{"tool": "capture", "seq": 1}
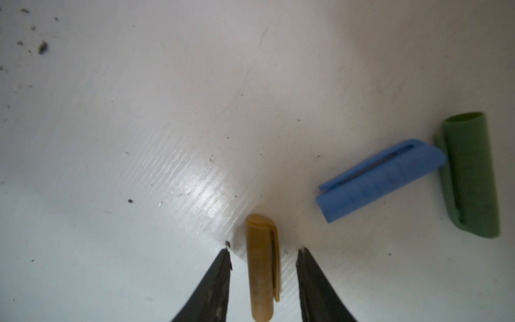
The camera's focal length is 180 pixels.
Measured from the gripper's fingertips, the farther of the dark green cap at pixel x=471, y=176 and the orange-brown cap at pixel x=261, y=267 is the dark green cap.
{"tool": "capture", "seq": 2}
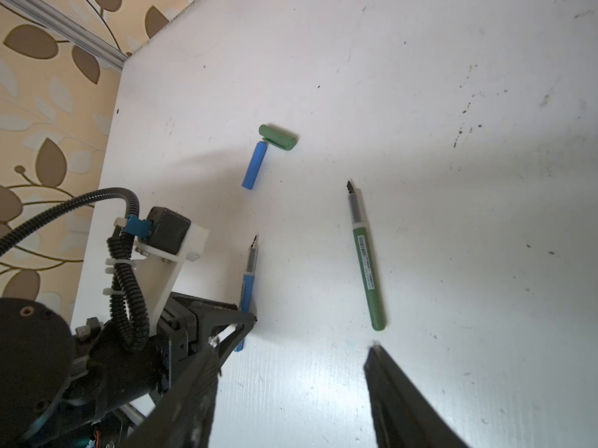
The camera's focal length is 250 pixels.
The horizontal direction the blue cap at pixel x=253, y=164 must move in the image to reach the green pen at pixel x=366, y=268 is right.
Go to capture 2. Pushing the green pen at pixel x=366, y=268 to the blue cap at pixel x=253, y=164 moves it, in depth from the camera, farther
